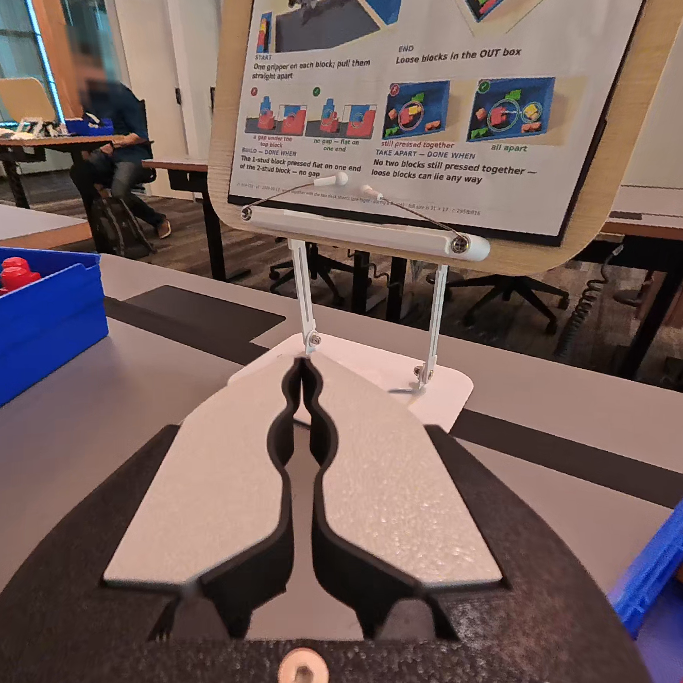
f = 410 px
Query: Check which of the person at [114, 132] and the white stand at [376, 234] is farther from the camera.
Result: person
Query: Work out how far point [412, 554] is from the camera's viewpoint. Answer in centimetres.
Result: 6.5
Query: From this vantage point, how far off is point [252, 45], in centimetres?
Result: 38.2
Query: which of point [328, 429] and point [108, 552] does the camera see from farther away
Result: point [328, 429]
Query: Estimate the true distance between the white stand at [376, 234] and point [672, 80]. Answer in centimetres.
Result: 622.1
